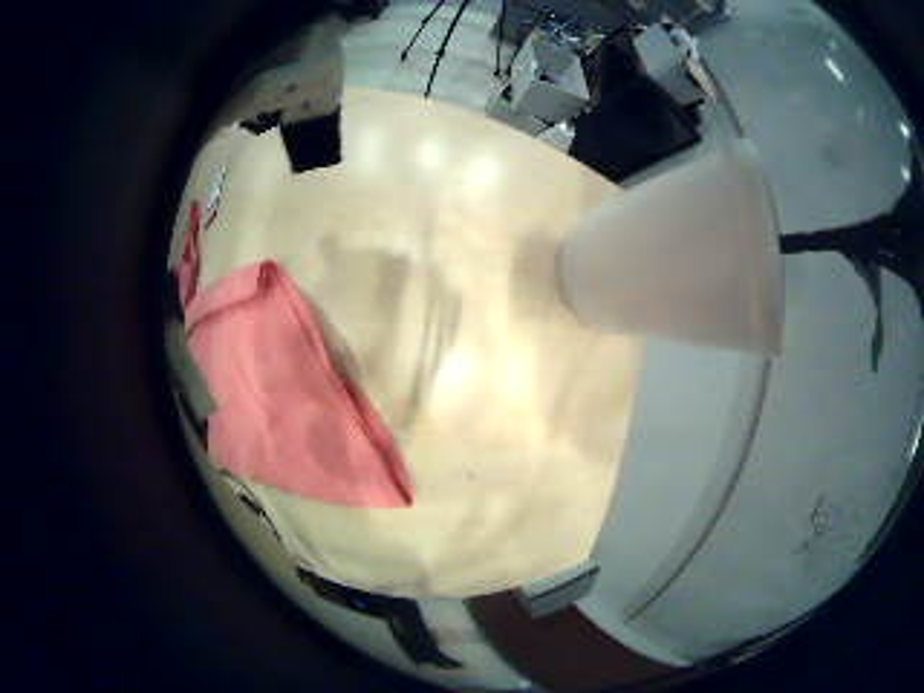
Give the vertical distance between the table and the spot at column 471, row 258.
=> Its height is 0 mm.
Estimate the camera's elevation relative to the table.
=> The camera is at 217 mm.
